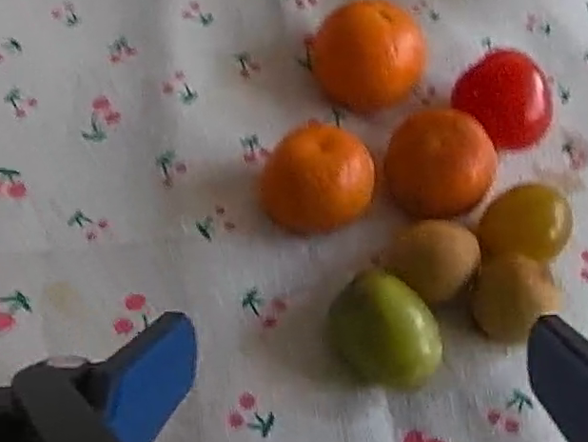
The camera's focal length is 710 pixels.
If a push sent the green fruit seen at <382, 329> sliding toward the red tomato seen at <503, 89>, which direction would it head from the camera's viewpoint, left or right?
right

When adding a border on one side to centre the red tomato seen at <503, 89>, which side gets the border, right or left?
right

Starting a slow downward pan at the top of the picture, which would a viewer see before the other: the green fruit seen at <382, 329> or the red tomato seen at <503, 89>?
the red tomato

